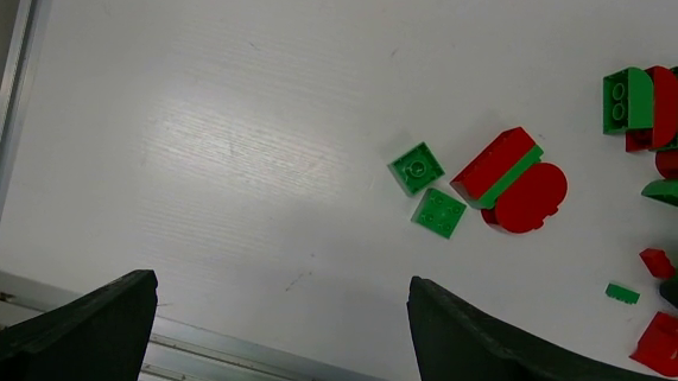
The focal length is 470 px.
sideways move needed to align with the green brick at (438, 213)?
I'd say 11.9 cm right.
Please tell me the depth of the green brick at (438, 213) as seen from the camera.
It's about 38.1 cm away.
